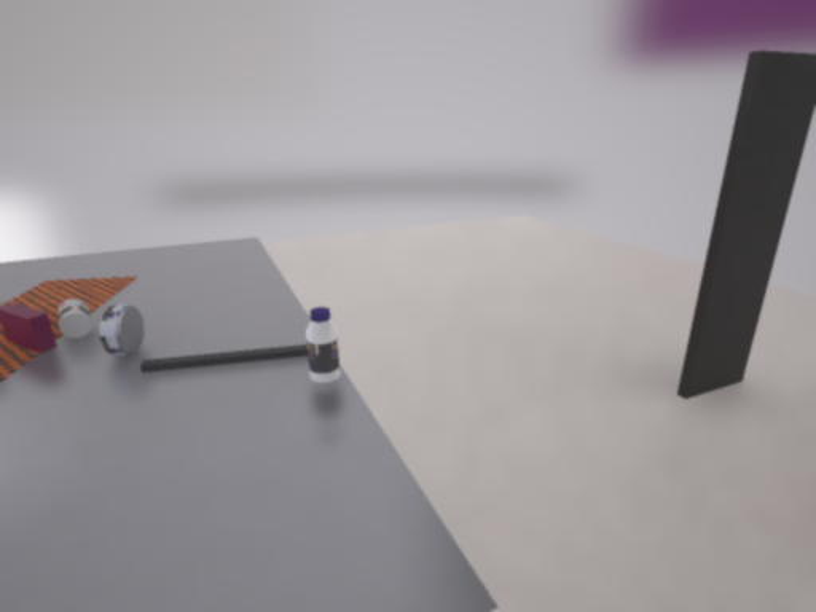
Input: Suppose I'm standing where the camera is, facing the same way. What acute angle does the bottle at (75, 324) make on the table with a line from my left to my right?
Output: 56 deg.
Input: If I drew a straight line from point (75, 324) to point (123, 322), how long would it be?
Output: 0.165 m.
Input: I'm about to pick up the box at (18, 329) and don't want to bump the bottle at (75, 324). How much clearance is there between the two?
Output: 0.020 m.
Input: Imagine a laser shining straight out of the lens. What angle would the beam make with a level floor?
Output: 21 deg.
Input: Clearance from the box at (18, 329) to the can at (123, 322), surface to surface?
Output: 0.117 m.
